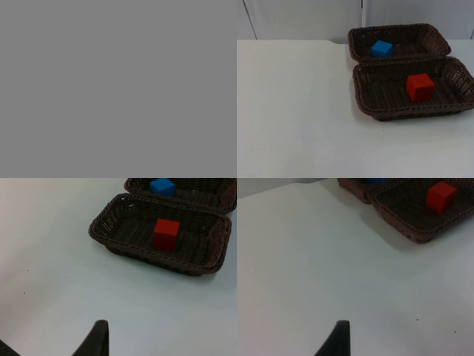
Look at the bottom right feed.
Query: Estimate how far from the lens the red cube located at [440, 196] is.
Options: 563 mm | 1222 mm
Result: 563 mm
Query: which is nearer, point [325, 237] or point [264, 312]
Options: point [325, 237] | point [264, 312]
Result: point [264, 312]
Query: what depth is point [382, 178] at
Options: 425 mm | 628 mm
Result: 628 mm
